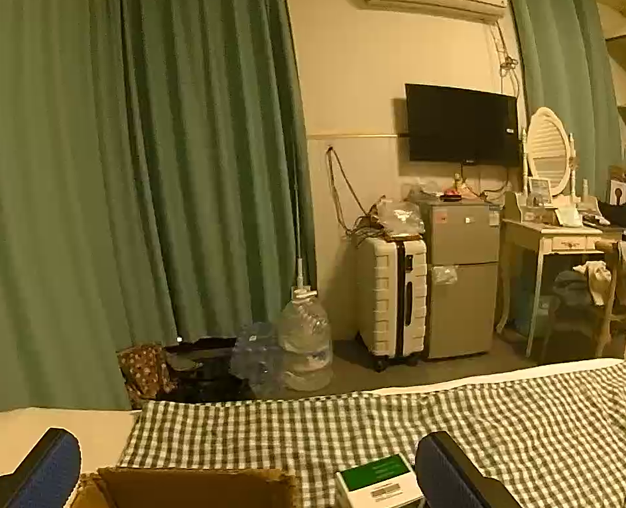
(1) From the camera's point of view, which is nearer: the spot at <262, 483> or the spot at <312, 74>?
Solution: the spot at <262, 483>
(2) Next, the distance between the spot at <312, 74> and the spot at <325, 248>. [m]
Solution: 0.95 metres
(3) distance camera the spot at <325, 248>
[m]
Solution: 2.22 metres
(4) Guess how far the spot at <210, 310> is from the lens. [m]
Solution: 2.26 metres
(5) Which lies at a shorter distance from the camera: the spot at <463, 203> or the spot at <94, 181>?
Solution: the spot at <94, 181>
